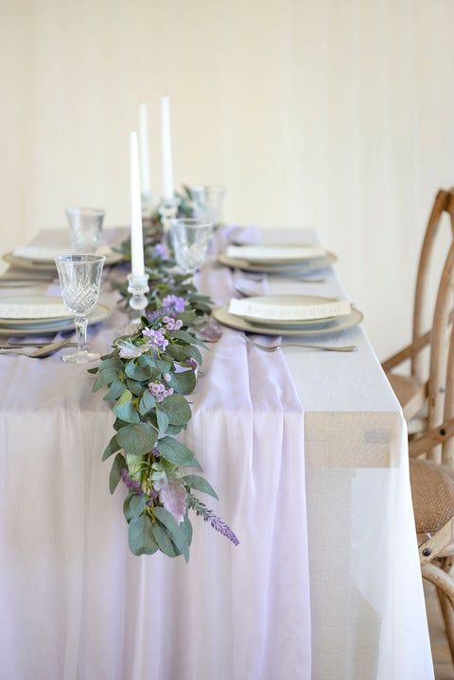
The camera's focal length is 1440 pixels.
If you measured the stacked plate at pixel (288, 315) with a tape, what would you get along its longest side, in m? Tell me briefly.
Roughly 0.28 m.

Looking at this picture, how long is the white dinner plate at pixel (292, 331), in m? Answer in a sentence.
It's about 0.27 m long.

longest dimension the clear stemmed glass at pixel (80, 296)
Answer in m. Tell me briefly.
0.18 m end to end.

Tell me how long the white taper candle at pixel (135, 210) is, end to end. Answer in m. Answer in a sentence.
It's about 0.25 m long.

